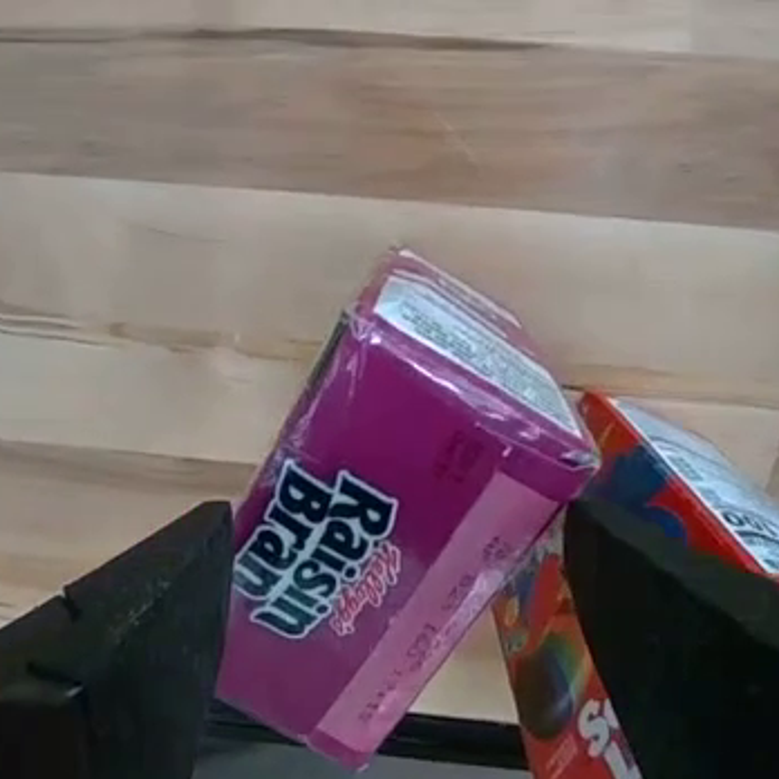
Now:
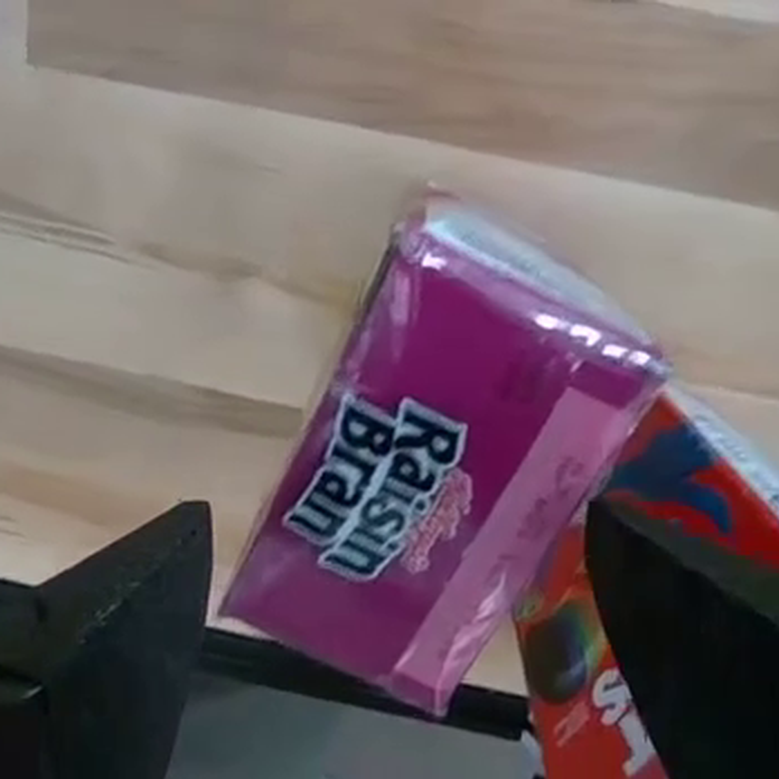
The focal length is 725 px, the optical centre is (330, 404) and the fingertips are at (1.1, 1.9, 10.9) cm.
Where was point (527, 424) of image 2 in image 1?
[457, 503]
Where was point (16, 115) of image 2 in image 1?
out of view
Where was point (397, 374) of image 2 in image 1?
[336, 446]
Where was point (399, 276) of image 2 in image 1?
[347, 352]
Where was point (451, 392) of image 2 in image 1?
[386, 467]
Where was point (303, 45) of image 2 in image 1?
[238, 122]
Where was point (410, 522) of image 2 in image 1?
[340, 588]
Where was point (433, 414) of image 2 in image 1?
[367, 488]
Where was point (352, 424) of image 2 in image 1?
[291, 489]
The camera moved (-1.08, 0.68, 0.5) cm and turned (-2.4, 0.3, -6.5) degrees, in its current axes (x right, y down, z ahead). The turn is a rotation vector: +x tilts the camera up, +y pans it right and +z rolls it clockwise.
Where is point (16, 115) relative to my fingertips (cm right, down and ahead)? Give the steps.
Match in image 1: out of view, so can't triangulate
Depth ≈ 21.3 cm
Right of the camera = (x − centre x) × depth ÷ focal length = (16 − 330) × 21.3 ÷ 725 = -9.2 cm
Down from the camera = (y − centre y) × depth ÷ focal length = (115 − 404) × 21.3 ÷ 725 = -8.5 cm
Offset = (right, down, depth) − fingertips = (-9.2, -8.5, 21.3) − (1.1, 1.9, 10.9) = (-10.3, -10.4, 10.4) cm
Between the fingers? no
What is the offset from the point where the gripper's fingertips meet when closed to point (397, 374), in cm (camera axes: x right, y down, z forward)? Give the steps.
Match in image 1: (336, 446)
Lens distortion: small
Corrected for the turn = (336, 446) rotated by (2.4, -0.3, 6.5) degrees = (329, 416)
Disparity in x = 329 − 397 = -68 px
Pixels from centre = 329 − 330 = -1 px
Depth = (focal length × move right − pixels from centre × move ahead) ÷ disparity = (725 × (-1.08) − (-1) × 0.5) ÷ (-68) = (-783 − (-0.5)) ÷ (-68) = -782.5 ÷ (-68) = 11.5 cm
Right of the camera = (x − centre x) × depth ÷ focal length = (397 − 330) × 11.5 ÷ 725 = 1.1 cm
Down from the camera = (y − centre y) × depth ÷ focal length = (374 − 404) × 11.5 ÷ 725 = -0.5 cm
Offset = (right, down, depth) − fingertips = (1.1, -0.5, 11.5) − (1.1, 1.9, 10.9) = (0.0, -2.4, 0.6) cm
Between the fingers? no
